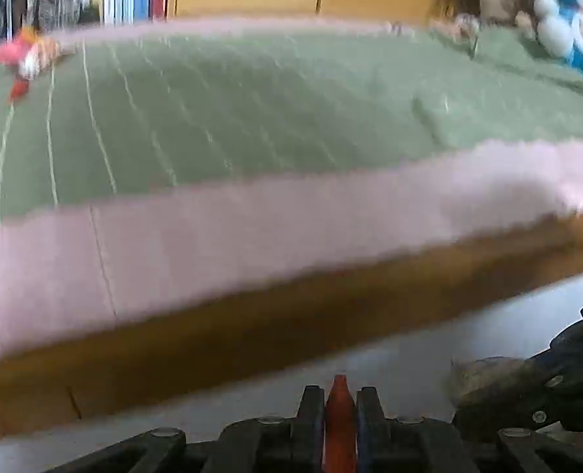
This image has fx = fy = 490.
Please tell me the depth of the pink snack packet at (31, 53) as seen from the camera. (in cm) That's 38.3 cm.
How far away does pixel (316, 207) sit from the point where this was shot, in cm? It's 23.4 cm away.
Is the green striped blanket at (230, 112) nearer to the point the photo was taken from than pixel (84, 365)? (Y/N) N.
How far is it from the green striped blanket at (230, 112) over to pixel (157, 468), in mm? Estimated: 275 mm.
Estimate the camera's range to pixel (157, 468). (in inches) The camera is 3.0 in from pixel (157, 468).
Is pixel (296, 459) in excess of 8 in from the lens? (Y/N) N.
